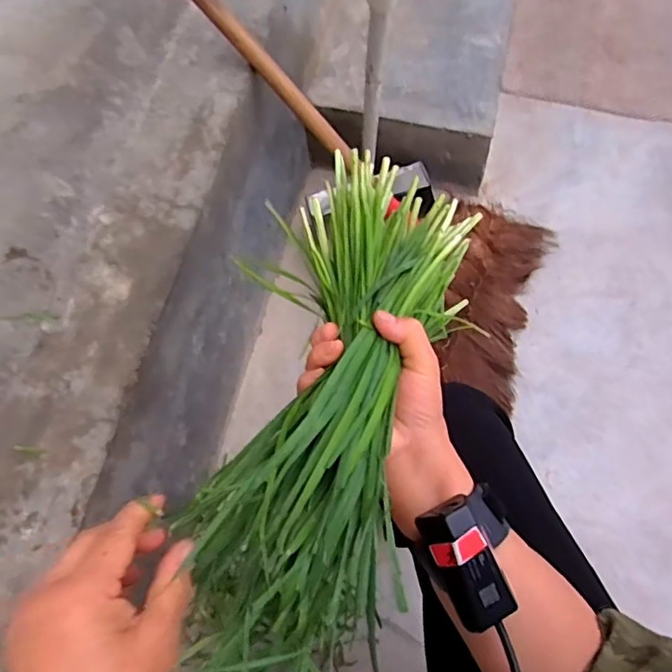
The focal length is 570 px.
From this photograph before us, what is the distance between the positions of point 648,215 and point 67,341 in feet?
3.170

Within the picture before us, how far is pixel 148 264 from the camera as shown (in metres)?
0.601

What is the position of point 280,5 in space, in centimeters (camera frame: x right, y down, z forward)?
(-7.1, -43.0, 76.9)

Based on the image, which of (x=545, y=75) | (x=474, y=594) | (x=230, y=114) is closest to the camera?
(x=474, y=594)

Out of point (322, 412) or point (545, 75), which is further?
point (545, 75)

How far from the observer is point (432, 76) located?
3.096 feet

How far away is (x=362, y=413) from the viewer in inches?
12.35

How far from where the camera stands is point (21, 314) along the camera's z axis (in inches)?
23.34

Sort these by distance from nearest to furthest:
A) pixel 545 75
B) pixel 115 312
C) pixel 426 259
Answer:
pixel 426 259 < pixel 115 312 < pixel 545 75

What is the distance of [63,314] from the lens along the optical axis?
1.937ft

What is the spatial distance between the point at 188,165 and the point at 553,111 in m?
0.761

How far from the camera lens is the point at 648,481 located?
2.664ft

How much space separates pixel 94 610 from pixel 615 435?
2.637 ft

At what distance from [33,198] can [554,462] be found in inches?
30.14

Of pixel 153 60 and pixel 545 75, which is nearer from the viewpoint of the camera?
pixel 153 60

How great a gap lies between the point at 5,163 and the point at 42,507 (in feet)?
1.290

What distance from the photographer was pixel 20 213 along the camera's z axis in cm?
64.2

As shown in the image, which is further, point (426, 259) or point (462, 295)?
point (462, 295)

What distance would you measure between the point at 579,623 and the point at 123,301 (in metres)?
0.495

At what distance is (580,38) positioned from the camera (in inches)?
45.87

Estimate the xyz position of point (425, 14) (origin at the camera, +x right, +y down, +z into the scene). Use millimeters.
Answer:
(158, -562, 1018)

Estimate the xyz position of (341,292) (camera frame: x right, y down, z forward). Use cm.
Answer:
(0.4, -2.9, 37.8)

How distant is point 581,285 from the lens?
948 millimetres
